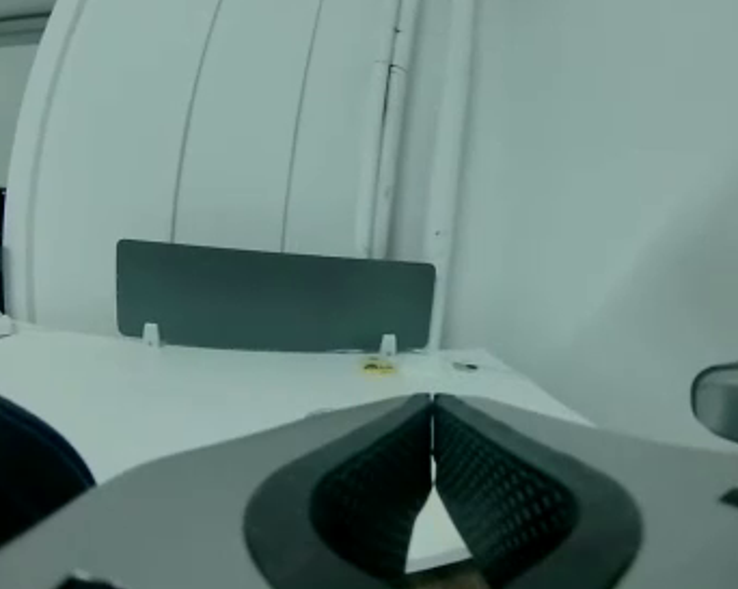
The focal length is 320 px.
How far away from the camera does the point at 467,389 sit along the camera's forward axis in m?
0.698

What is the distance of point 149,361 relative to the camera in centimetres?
70.0

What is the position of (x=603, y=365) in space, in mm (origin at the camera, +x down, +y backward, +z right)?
(172, -599, 495)

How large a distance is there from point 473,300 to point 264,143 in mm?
792

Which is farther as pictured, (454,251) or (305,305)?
(454,251)

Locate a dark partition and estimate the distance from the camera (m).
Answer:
(272, 298), 0.798 m

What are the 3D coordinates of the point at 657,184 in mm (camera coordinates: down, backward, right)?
(-197, -449, 543)

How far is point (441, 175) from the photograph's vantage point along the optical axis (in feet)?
2.767

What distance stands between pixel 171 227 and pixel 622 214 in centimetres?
109.6

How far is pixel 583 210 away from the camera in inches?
25.27

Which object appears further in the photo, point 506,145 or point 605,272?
point 506,145

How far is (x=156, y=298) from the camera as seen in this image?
0.754 metres

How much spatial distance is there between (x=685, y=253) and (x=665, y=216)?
8.2 cm

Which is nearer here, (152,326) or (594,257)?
(594,257)

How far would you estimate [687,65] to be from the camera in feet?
1.096

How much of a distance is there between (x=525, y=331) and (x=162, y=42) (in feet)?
4.340

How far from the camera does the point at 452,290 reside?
3.342 feet

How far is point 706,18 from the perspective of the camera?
26.3 cm
